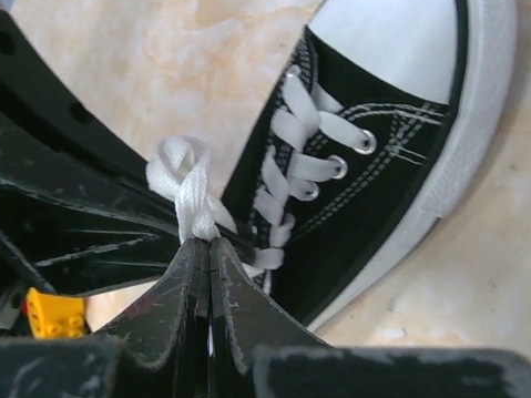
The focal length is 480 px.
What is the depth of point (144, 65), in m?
0.342
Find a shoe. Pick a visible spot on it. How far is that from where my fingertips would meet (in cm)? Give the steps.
Where the fingertips would meet: pixel (209, 249), depth ~ 14.9 cm
Shoe: pixel (369, 138), depth ~ 17.7 cm
Ahead = object depth - fingertip depth = 17.7 - 14.9 = 2.8 cm
Right of the fingertips ~ 5.8 cm
Down from the fingertips ~ -3.7 cm
Total distance = sqrt(ahead**2 + right**2 + down**2) = sqrt(2.8**2 + 5.8**2 + (-3.7)**2) = 7.4 cm
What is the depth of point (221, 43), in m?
0.288
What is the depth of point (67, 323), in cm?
35.9
